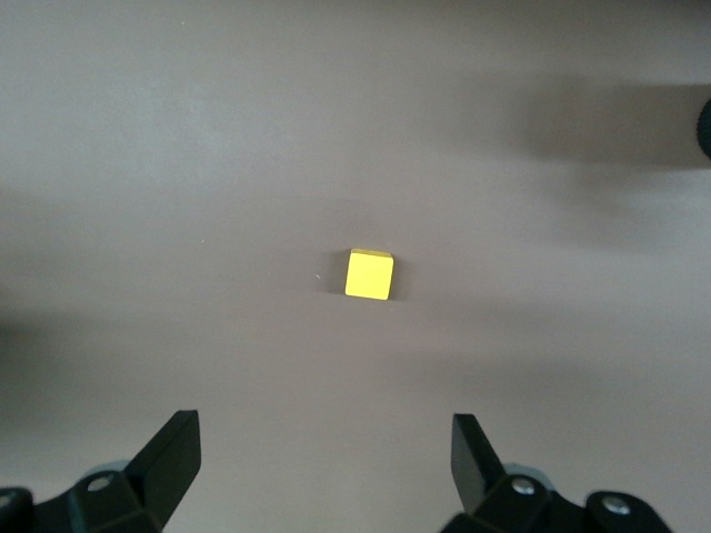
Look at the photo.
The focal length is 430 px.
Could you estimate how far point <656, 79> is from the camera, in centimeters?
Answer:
It's about 50.2 cm away.
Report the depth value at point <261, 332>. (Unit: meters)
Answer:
Looks like 0.555 m.
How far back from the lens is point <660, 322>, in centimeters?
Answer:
Approximately 54.6 cm.
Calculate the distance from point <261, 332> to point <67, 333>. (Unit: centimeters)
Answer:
Approximately 25.7 cm.
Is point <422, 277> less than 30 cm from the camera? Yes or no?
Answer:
No
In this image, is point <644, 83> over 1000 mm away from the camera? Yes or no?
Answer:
No
